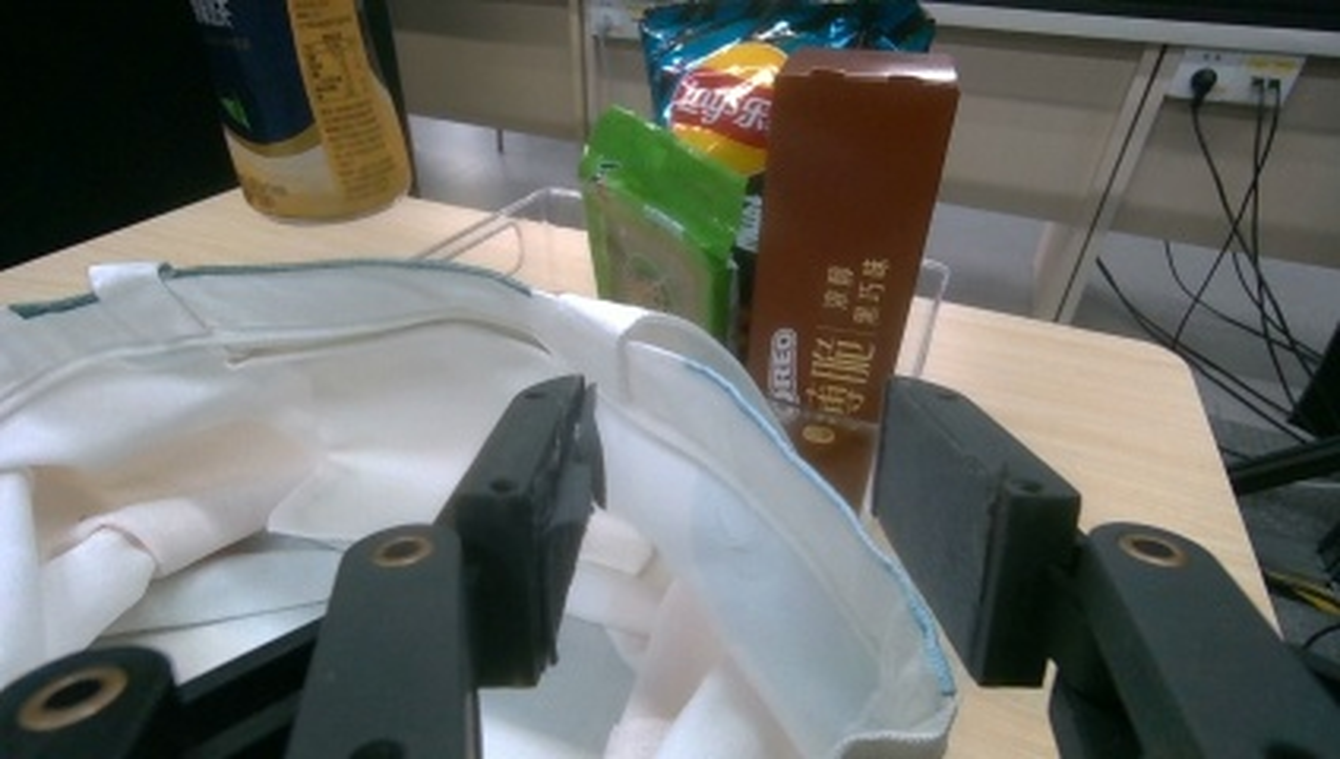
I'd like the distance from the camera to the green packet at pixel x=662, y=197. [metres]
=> roughly 0.261 metres
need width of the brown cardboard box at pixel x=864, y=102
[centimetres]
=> roughly 5.3 centimetres
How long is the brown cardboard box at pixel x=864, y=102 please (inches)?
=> roughly 5.2 inches
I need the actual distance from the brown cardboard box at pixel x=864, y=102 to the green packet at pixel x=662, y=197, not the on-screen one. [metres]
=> roughly 0.087 metres
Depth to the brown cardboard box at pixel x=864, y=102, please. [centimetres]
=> roughly 19.8 centimetres
